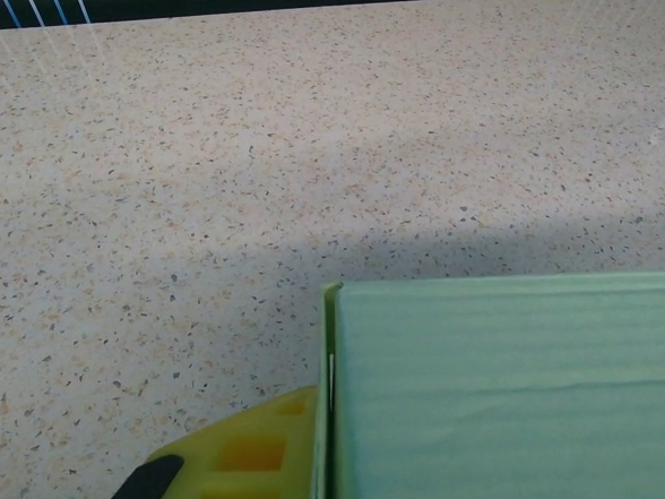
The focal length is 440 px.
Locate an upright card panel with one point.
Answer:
[511, 397]

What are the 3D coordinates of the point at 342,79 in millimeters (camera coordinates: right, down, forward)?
(7, -130, 336)

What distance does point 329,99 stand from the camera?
0.321 meters

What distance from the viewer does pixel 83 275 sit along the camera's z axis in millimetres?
225

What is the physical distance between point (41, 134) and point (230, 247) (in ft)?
0.524

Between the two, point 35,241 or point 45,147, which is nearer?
point 35,241

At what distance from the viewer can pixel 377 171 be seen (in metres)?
0.280

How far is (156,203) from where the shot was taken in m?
0.255

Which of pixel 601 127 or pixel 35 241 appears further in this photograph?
pixel 601 127

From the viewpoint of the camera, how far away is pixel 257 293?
0.225 meters

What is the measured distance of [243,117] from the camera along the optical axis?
30.4 centimetres

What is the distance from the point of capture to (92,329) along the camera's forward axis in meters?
0.208

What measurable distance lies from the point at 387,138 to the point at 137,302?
0.187 m

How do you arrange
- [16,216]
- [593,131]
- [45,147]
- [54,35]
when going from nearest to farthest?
[16,216]
[45,147]
[593,131]
[54,35]

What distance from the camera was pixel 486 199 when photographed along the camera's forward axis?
272 millimetres

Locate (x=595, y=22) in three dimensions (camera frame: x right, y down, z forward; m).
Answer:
(0.250, -0.216, 0.414)

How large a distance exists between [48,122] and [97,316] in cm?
16.0

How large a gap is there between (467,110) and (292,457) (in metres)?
0.310
